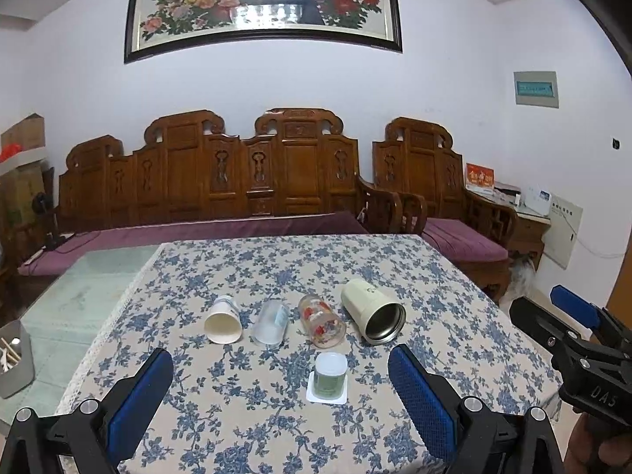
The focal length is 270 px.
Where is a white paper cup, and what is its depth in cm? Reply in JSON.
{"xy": [222, 324], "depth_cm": 47.8}
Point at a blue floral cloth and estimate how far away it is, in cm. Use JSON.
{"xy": [237, 438], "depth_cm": 32.0}
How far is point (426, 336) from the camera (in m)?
0.485
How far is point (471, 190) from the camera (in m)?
1.470
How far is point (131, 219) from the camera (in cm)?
154.9
